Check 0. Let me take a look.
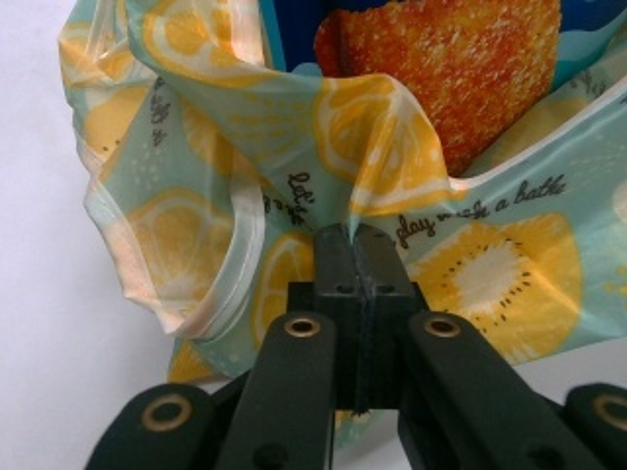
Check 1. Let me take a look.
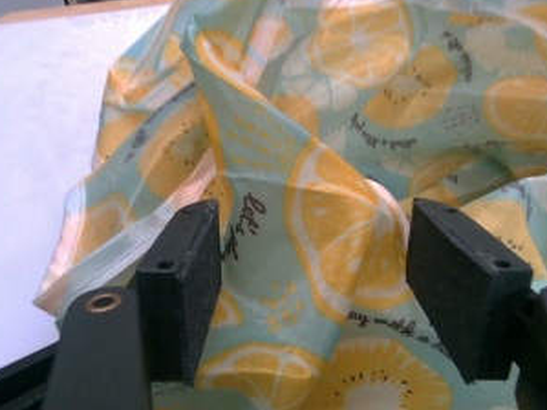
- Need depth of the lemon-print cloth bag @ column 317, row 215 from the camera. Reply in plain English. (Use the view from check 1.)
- The camera depth at the lemon-print cloth bag @ column 317, row 215 is 87 mm.
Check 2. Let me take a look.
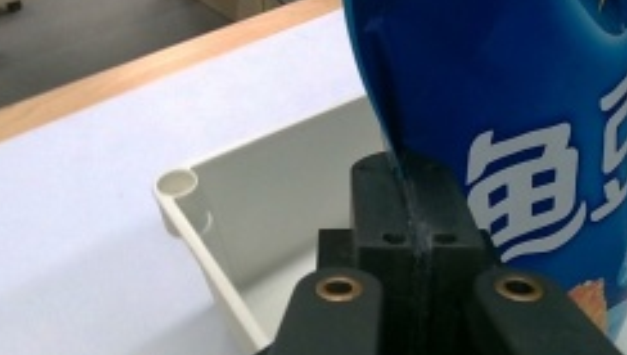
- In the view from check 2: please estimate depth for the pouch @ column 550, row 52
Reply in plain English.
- The distance between the lens and the pouch @ column 550, row 52 is 124 mm.
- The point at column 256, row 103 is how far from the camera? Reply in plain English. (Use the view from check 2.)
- Relative to the camera, the point at column 256, row 103 sits at a depth of 421 mm.
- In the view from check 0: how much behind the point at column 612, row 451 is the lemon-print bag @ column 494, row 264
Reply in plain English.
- With the point at column 612, row 451 set to zero depth, the lemon-print bag @ column 494, row 264 sits at 71 mm.
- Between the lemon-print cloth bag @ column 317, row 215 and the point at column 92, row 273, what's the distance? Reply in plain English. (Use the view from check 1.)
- A straight line from the lemon-print cloth bag @ column 317, row 215 to the point at column 92, row 273 would be 60 mm long.
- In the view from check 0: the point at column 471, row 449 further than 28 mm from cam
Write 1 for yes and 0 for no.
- 1
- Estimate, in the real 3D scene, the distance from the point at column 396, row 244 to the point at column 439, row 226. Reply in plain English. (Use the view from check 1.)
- In the real scene, the point at column 396, row 244 and the point at column 439, row 226 are separated by 16 mm, point to point.
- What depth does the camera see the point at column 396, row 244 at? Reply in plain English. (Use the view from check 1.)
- By my estimate, the point at column 396, row 244 is 98 mm from the camera.
